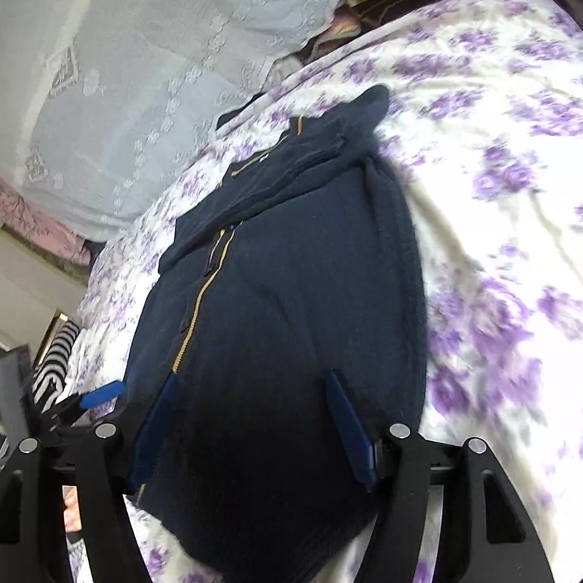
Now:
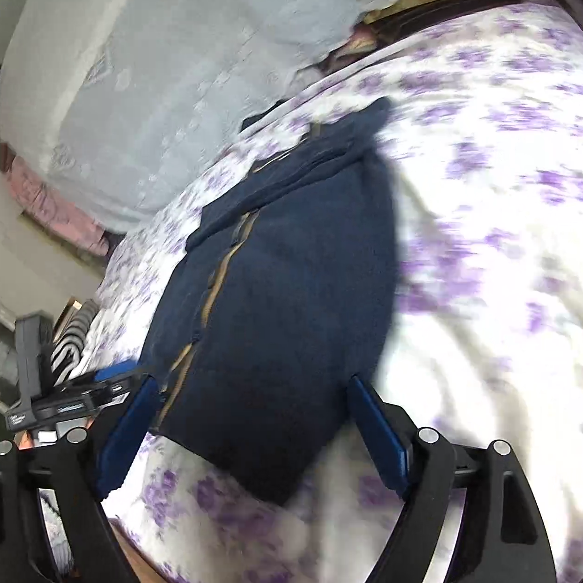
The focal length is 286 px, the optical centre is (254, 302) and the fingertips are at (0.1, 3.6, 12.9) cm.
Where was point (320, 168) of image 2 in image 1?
[307, 176]
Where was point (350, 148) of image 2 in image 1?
[341, 150]
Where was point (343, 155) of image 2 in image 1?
[334, 159]
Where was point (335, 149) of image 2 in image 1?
[323, 152]
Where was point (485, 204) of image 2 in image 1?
[535, 242]
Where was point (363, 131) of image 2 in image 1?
[355, 129]
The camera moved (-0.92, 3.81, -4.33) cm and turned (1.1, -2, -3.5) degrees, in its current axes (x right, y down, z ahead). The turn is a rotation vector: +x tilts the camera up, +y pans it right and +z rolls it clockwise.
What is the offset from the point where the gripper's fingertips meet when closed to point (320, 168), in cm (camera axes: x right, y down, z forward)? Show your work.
Same point in image 1: (307, 176)
Lens distortion: too large to triangulate
Depth by eye ≈ 26.6 cm
Right of the camera ≈ 6.7 cm
Down from the camera ≈ -13.8 cm
From the fingertips = (right, down, depth) − fingertips = (6.7, -13.8, 26.6) − (0.1, 3.6, 12.9) = (6.6, -17.4, 13.7) cm
If I closed now, would that point be between the fingertips? no
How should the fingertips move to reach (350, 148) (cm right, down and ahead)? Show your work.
Same point in image 1: (341, 150)
Lens distortion: too large to triangulate
Depth by eye ≈ 24.4 cm
Right of the camera ≈ 9.5 cm
Down from the camera ≈ -15.3 cm
From the fingertips = (right, down, depth) − fingertips = (9.5, -15.3, 24.4) − (0.1, 3.6, 12.9) = (9.4, -18.9, 11.5) cm
If I closed now, would that point be between the fingertips? no
